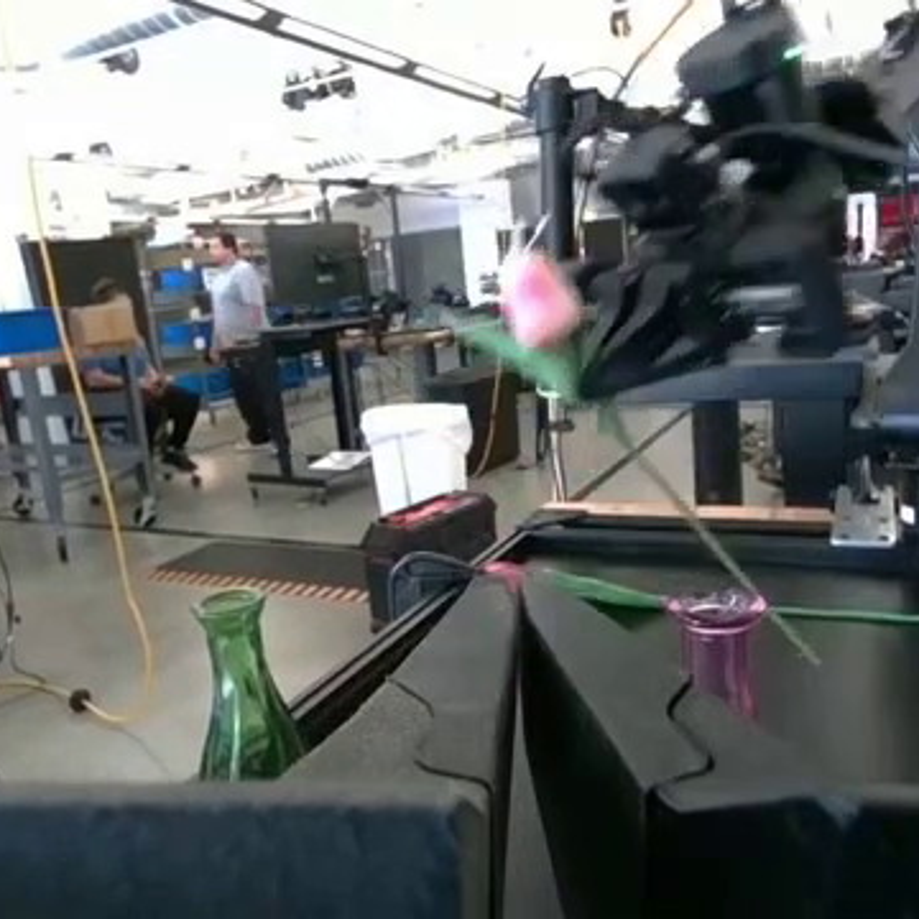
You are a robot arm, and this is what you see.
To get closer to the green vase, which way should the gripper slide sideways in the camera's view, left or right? Left.
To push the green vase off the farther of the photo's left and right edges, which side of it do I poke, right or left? Left.
